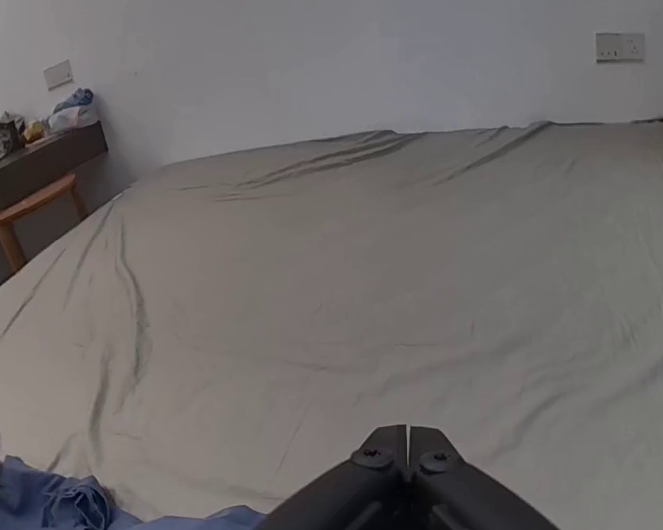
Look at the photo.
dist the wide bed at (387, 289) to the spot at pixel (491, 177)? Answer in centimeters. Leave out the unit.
49.0
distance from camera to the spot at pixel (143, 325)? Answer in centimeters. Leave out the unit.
72.2
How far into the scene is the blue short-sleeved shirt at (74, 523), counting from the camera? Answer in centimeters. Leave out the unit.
38.1
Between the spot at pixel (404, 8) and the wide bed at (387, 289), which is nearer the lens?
wide bed at (387, 289)
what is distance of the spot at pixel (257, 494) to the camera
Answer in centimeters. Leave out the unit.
40.9
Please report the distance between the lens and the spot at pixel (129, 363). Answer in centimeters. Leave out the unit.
63.1
